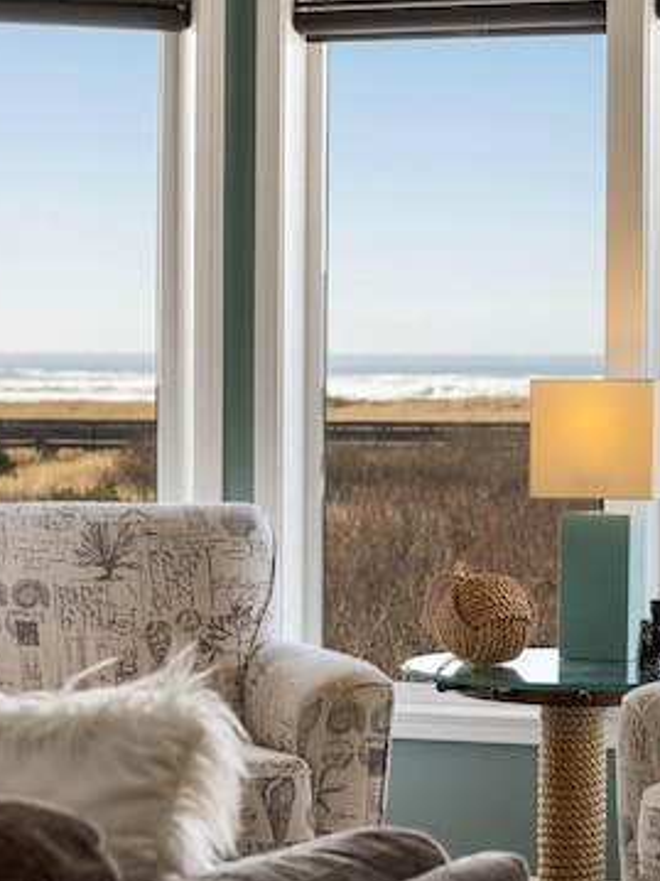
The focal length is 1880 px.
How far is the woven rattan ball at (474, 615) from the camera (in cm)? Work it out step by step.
Opposite edges: (426, 615), (535, 615)
Actual span ≈ 22.5 cm
Span in the image = 535 − 426 = 109 px
Distance = focal length × actual span ÷ span in the image = 1880 × 22.5 ÷ 109 = 388.1 cm
